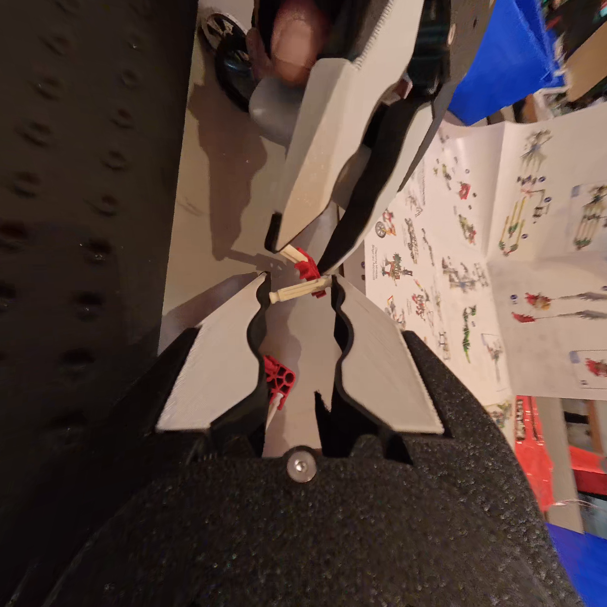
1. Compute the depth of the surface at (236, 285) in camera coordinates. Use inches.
6.1 in
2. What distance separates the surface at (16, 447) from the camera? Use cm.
8.2 cm
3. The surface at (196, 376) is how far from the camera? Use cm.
7.5 cm
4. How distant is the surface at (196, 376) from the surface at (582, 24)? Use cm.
311.8 cm
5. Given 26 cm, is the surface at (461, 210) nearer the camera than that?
nope
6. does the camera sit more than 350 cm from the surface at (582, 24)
nope
